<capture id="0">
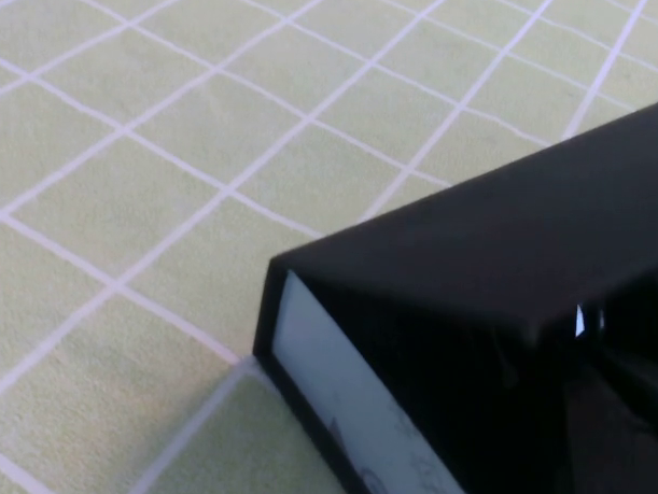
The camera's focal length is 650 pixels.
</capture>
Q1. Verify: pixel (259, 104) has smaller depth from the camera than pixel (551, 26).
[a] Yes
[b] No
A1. [a] Yes

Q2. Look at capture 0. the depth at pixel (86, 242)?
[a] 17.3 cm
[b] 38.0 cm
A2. [a] 17.3 cm

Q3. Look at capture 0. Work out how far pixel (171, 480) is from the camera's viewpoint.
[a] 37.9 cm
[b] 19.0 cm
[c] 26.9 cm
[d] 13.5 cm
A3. [d] 13.5 cm

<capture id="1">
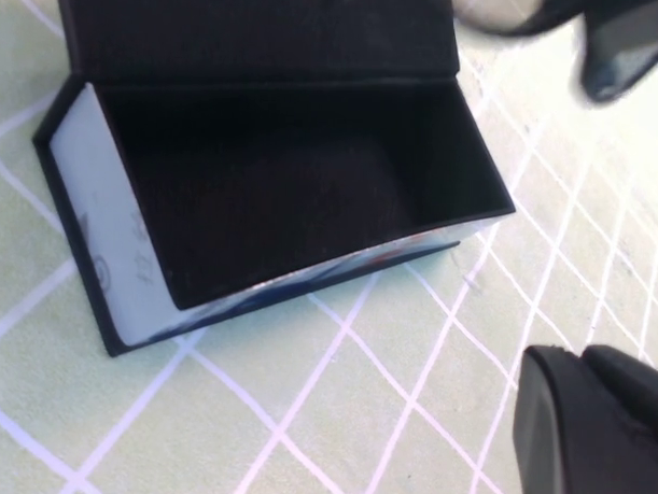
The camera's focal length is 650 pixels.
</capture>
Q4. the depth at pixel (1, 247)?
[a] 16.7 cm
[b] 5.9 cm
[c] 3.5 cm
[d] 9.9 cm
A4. [a] 16.7 cm

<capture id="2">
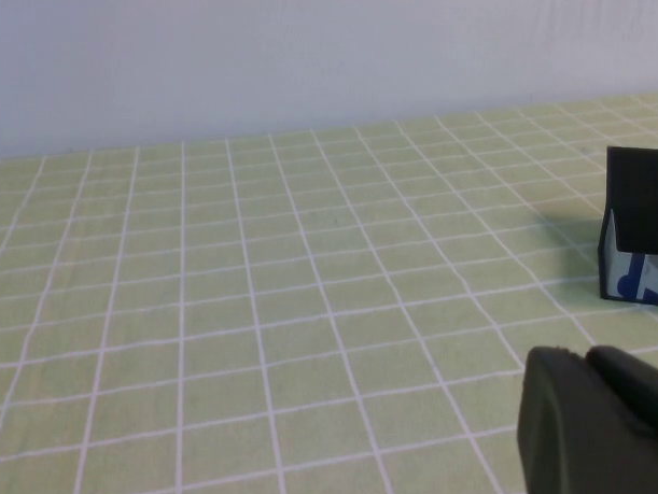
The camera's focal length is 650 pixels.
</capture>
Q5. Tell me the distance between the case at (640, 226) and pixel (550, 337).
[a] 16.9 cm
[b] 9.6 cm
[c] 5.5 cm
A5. [b] 9.6 cm

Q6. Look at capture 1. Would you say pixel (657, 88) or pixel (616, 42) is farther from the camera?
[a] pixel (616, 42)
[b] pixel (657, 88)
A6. [b] pixel (657, 88)

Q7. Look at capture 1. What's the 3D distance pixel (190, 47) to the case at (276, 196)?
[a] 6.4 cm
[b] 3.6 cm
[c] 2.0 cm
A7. [a] 6.4 cm

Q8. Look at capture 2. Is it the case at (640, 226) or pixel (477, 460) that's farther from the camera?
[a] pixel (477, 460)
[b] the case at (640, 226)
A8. [b] the case at (640, 226)

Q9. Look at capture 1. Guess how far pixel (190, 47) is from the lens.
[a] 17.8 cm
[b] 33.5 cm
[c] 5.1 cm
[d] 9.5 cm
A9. [a] 17.8 cm

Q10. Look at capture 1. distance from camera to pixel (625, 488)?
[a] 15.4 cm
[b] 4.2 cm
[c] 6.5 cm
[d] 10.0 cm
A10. [c] 6.5 cm

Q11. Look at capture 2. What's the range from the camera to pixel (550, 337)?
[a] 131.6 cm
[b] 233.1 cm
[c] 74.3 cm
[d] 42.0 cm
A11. [d] 42.0 cm

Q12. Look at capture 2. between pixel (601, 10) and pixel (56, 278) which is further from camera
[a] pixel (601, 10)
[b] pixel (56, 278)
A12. [a] pixel (601, 10)

